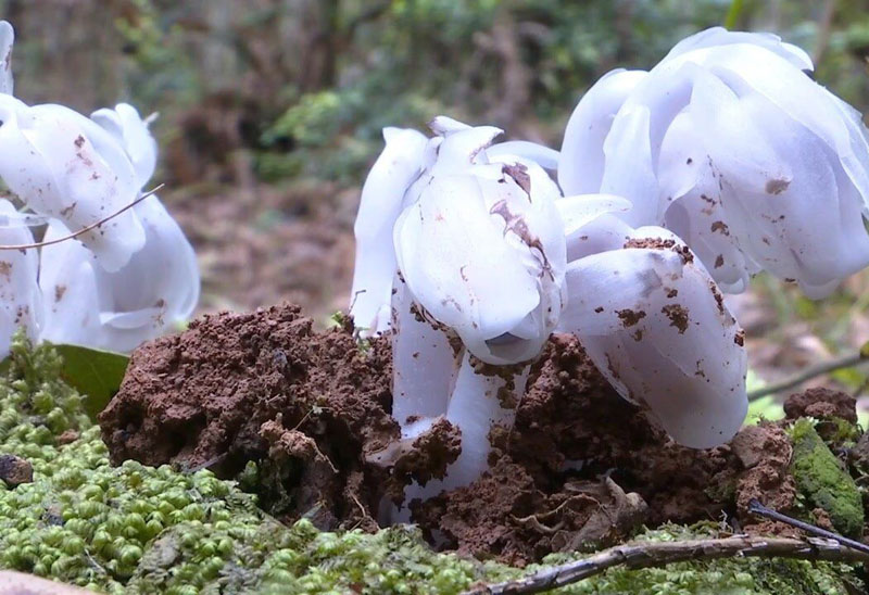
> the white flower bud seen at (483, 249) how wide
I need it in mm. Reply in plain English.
I'd say 16 mm.
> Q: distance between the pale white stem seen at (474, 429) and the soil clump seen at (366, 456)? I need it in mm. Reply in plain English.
Best guess: 12 mm.
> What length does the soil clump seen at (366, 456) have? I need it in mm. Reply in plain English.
Somewhere around 74 mm.
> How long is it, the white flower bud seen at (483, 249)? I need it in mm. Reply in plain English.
I make the white flower bud seen at (483, 249) about 23 mm.
